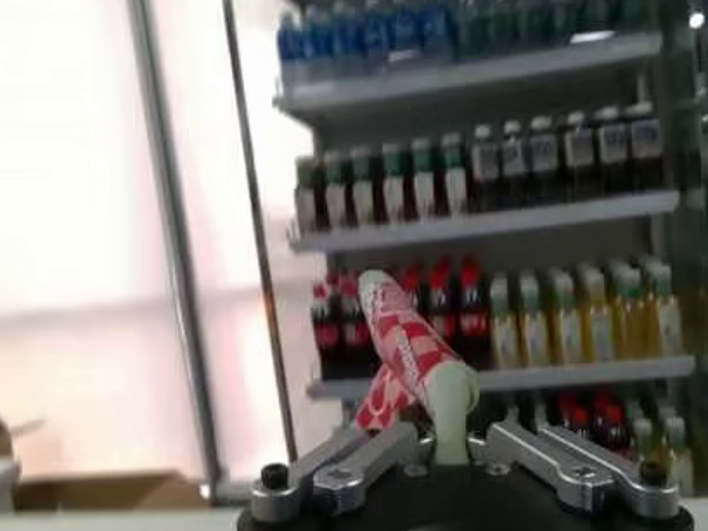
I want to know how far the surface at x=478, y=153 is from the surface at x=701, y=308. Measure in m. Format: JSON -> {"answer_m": 0.578}
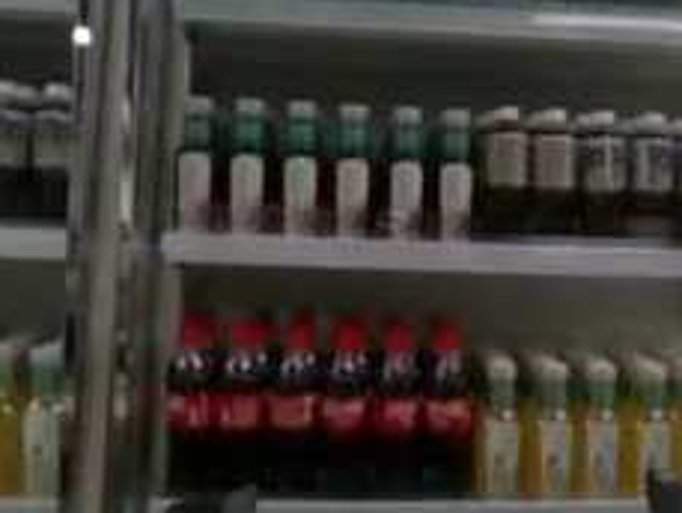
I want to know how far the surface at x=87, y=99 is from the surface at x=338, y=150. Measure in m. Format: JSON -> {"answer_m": 0.350}
